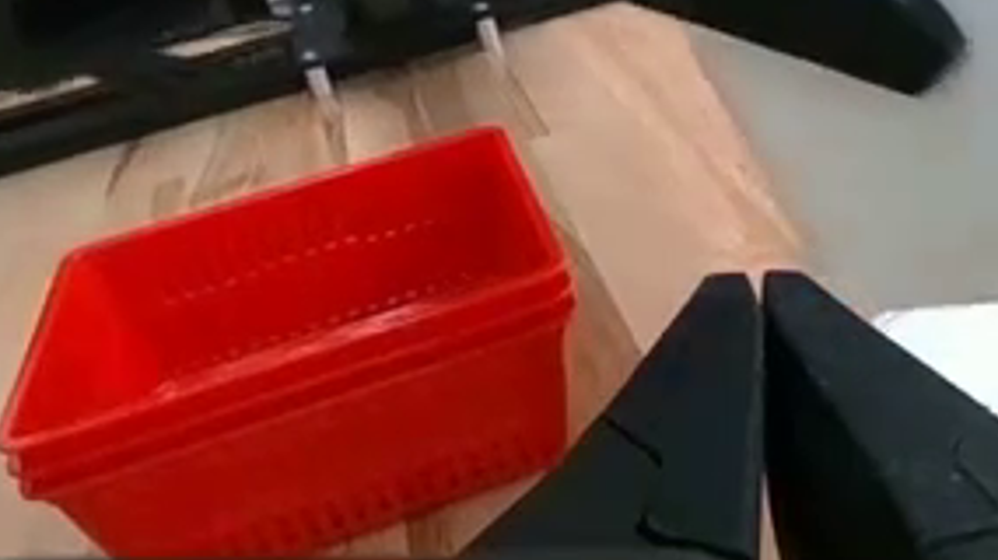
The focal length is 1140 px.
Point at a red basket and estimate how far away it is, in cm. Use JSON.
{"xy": [288, 383], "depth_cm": 29.7}
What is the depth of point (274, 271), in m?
0.396
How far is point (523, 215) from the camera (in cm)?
35.4
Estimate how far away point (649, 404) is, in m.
0.076
